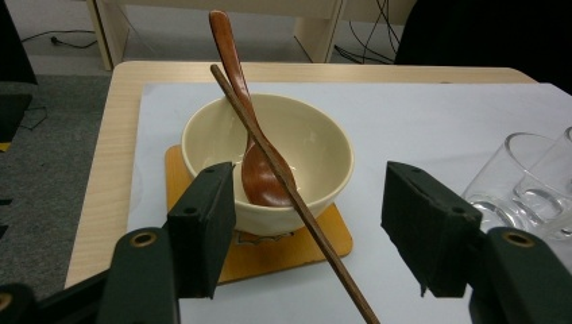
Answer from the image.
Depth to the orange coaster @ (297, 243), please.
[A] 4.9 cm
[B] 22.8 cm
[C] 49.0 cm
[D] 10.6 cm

B

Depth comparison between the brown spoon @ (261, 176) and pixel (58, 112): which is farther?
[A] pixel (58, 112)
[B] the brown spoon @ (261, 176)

A

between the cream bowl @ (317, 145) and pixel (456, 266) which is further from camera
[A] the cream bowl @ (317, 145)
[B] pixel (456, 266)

A

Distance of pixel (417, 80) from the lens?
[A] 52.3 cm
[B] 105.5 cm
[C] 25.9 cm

A

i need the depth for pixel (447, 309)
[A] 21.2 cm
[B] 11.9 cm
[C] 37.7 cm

A

